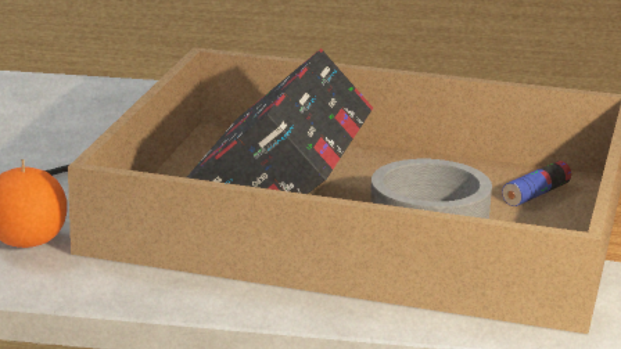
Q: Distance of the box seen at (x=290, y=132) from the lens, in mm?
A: 1178
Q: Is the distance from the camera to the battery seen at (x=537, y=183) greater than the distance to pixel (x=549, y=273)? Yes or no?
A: yes
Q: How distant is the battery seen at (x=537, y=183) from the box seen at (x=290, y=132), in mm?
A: 252
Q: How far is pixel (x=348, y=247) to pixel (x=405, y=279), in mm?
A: 48
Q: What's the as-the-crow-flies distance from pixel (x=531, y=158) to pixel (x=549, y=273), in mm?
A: 297
